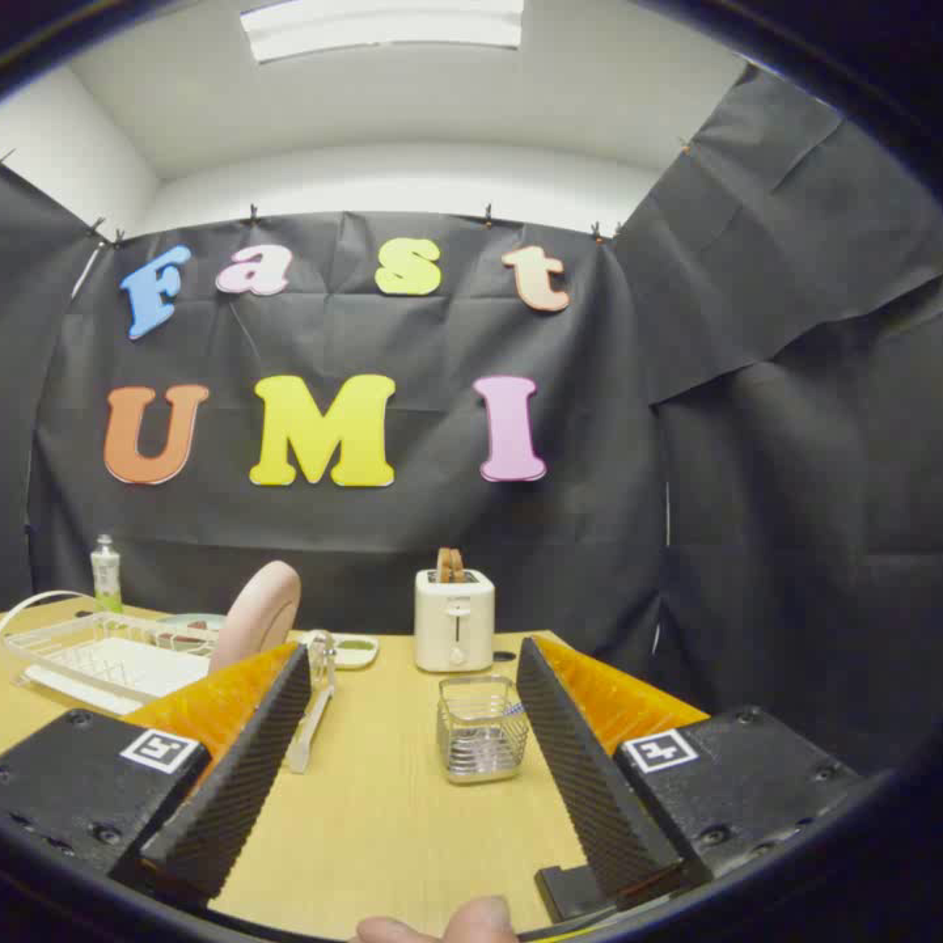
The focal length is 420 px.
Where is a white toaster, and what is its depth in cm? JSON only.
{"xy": [456, 621], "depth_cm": 58.4}
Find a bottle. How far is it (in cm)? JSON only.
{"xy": [106, 574], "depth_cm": 61.0}
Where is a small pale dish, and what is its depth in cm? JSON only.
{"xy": [355, 648], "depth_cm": 66.5}
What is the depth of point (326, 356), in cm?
98.8
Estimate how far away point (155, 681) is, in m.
0.394
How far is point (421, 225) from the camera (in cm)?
107.6
